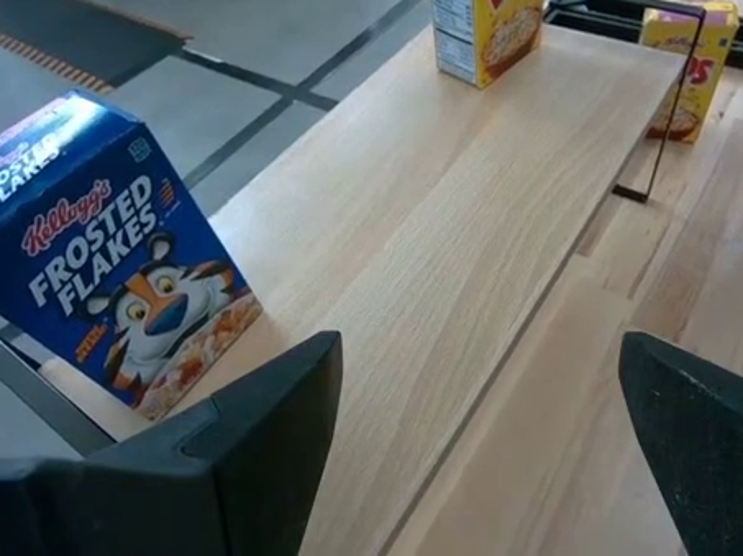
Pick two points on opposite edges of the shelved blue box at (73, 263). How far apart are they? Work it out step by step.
Real span ≈ 7.3 cm
Opposite edges: (18, 325), (168, 160)
Span in pixels = √((168 − 18)² + (325 − 160)²) = 223 px
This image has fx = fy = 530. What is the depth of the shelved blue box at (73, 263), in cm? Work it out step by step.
Distance = focal length × real span / span in pixels = 530 × 7.3 / 223 = 17.3 cm
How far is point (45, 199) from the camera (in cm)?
16.3
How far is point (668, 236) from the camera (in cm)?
46.1
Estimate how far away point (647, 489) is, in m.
0.340
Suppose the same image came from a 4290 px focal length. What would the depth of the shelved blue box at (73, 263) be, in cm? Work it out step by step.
Distance = focal length × real span / span in pixels = 4290 × 7.3 / 223 = 140.4 cm
